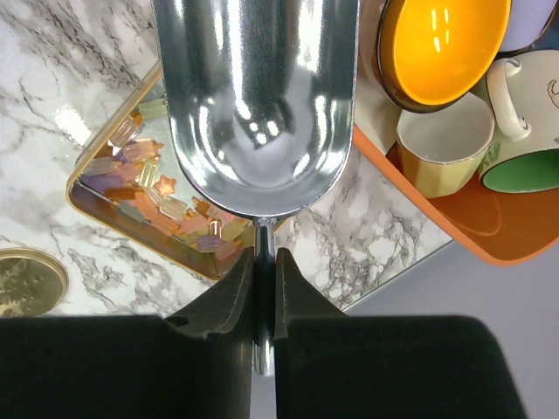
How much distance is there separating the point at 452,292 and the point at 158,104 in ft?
1.691

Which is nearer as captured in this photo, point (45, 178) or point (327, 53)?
point (327, 53)

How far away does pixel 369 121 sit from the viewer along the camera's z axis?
35.3cm

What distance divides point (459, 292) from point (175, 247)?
451 millimetres

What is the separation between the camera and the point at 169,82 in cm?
10.3

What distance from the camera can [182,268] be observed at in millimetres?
415

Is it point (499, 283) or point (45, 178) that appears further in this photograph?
point (499, 283)

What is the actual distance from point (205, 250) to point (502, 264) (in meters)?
0.310

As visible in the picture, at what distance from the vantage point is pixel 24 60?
10.54 inches

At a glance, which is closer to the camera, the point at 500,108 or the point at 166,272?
the point at 500,108

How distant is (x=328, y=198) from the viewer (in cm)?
43.7

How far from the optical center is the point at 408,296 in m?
0.583

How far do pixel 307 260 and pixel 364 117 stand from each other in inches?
8.47

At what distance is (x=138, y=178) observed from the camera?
1.090 feet

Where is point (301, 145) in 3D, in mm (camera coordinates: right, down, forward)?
(6, -21, 112)

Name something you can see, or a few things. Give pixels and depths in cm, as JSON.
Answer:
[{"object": "metal scoop", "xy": [252, 96], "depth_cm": 10.5}]

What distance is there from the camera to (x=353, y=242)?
1.614 feet

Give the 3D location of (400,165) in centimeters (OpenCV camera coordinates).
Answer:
(12.7, -4.9, 36.6)
